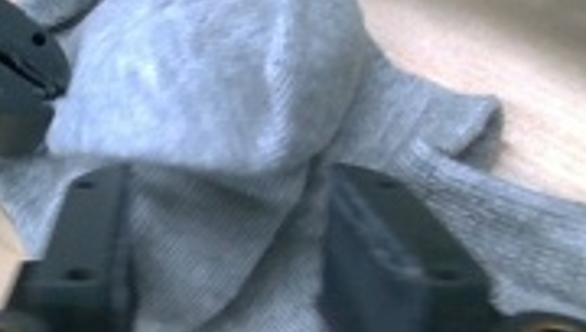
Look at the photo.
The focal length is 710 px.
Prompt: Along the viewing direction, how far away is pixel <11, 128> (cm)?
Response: 13.0cm

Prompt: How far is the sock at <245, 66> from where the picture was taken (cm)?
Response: 9.1cm

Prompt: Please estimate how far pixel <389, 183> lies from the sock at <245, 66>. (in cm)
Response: 2.4cm

